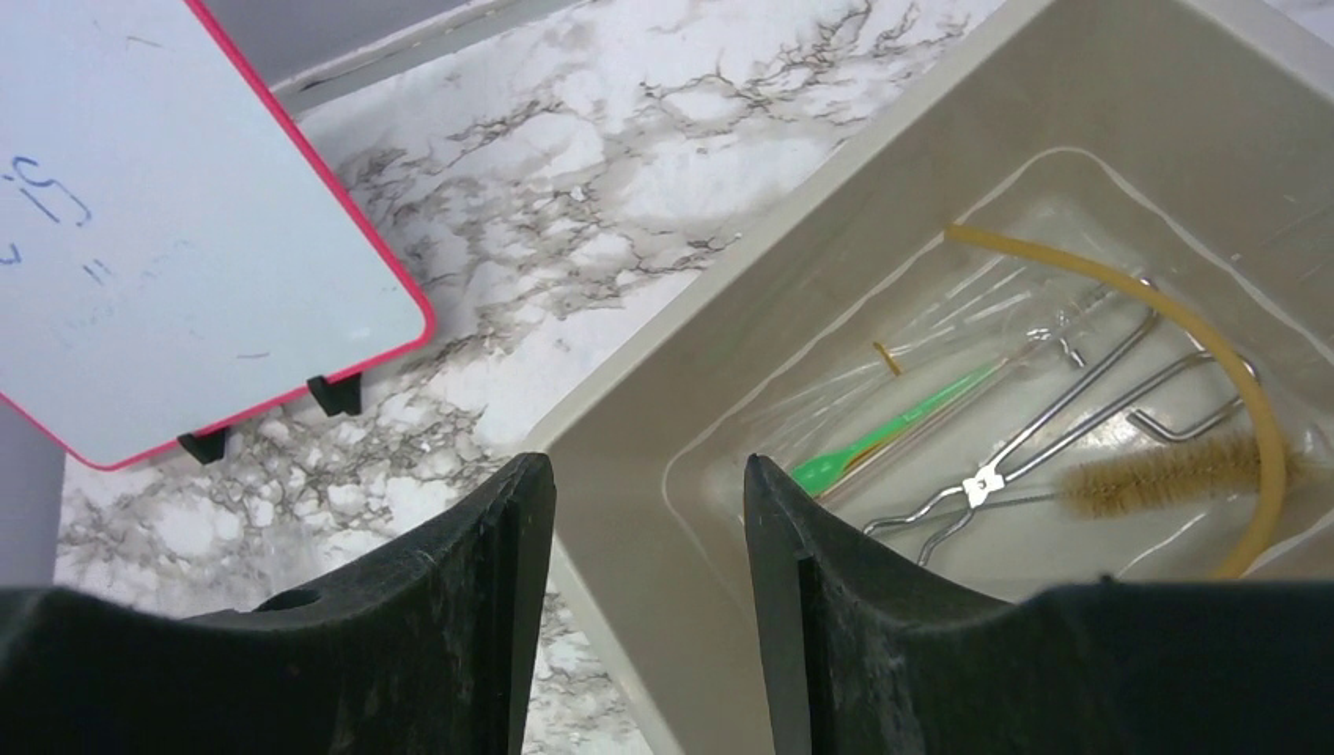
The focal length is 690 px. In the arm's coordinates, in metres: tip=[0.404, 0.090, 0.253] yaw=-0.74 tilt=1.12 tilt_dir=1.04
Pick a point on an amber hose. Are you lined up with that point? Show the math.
Amber hose: pixel (974, 236)
Where the gripper would land if lowered vertically: (843, 498)
Offset right in the picture ~ 0.075 m
Offset up in the picture ~ 0.118 m
Picture right, in the arm's axes = (cos(yaw), sin(yaw)) = (cos(-0.74), sin(-0.74)) = (0.738, -0.674)
Picture up, in the arm's axes = (-sin(yaw), cos(yaw)) = (0.674, 0.738)
Move = offset right * picture right + offset up * picture up = 0.075 * (0.738, -0.674) + 0.118 * (0.674, 0.738) = (0.135, 0.037) m
New position = tip + move = (0.404, 0.090) + (0.135, 0.037) = (0.539, 0.127) m
Length of the move = sqrt(0.135**2 + 0.037**2) = 0.140 m
Lined up (within 0.02 m)? 0.140 >= 0.02, so no
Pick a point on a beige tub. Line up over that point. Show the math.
Beige tub: pixel (1131, 109)
Where the gripper would land if lowered vertically: (843, 498)
Offset right in the picture ~ 0.132 m
Offset up in the picture ~ 0.138 m
Picture right, in the arm's axes = (cos(yaw), sin(yaw)) = (cos(-0.74), sin(-0.74)) = (0.738, -0.674)
Picture up, in the arm's axes = (-sin(yaw), cos(yaw)) = (0.674, 0.738)
Move = offset right * picture right + offset up * picture up = 0.132 * (0.738, -0.674) + 0.138 * (0.674, 0.738) = (0.190, 0.013) m
New position = tip + move = (0.404, 0.090) + (0.190, 0.013) = (0.594, 0.103) m
Length of the move = sqrt(0.190**2 + 0.013**2) = 0.190 m
Lined up to begin with (within 0.02 m)? 0.190 >= 0.02, so no
